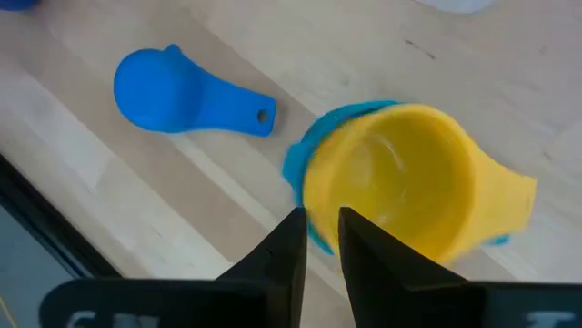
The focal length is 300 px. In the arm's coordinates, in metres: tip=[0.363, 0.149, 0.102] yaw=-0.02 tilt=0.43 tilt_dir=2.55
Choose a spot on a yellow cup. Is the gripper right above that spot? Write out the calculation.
Yellow cup: pixel (400, 178)
Spot straight below the gripper: (362, 177)
Error right in the image ~ 0.026 m
Error up in the image ~ 0.008 m
Image right, in the arm's axes = (cos(yaw), sin(yaw)) = (cos(-0.02), sin(-0.02)) = (1.000, -0.020)
Image up, in the arm's axes = (-sin(yaw), cos(yaw)) = (0.020, 1.000)
Move = error right * image right + error up * image up = 0.026 * (1.000, -0.020) + 0.008 * (0.020, 1.000) = (0.026, 0.007) m
New position = tip + move = (0.363, 0.149) + (0.026, 0.007) = (0.389, 0.156) m
Distance to move = sqrt(0.026**2 + 0.007**2) = 0.027 m
Lined up (within 0.02 m)? 0.027 >= 0.02, so no
